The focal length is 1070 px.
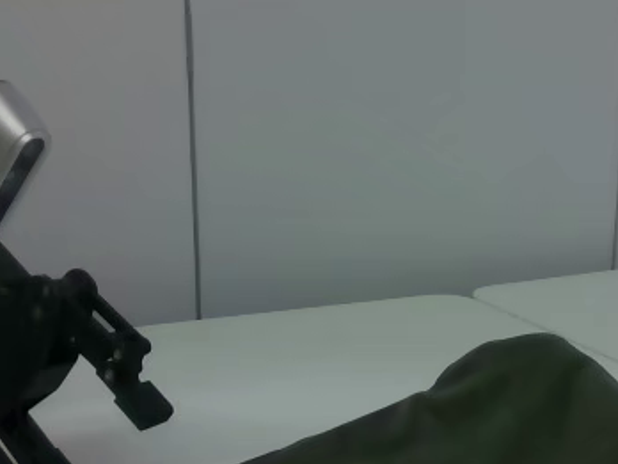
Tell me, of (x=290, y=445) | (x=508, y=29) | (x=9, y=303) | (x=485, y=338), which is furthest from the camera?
(x=508, y=29)

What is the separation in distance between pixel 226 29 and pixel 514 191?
299mm

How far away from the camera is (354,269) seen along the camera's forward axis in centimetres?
92.8

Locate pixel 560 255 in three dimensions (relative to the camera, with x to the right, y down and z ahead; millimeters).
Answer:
(236, 21, 999)

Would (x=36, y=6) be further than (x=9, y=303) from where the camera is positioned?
Yes

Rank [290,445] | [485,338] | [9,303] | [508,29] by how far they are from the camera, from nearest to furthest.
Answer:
[9,303], [290,445], [485,338], [508,29]

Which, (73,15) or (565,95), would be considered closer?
(73,15)

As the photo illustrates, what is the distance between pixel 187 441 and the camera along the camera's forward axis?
58.4 cm

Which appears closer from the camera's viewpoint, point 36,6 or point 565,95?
point 36,6

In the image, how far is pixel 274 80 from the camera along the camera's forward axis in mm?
873

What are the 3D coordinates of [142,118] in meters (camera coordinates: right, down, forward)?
(-0.128, -0.087, 0.844)

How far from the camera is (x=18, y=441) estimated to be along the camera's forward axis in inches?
18.71

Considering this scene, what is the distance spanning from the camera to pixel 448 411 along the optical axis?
551mm

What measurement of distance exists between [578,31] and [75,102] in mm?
439

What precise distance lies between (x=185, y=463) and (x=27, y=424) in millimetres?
100

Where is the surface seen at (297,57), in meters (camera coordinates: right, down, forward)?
(-0.009, -0.140, 0.877)

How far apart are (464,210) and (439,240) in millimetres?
35

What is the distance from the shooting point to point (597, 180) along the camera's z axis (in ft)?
3.263

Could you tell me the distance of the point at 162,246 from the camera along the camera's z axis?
0.867 metres

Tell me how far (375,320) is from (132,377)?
1.271 feet

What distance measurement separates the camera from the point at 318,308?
85.7 centimetres

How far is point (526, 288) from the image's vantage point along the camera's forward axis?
913mm

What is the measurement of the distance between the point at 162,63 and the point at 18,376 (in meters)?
0.429
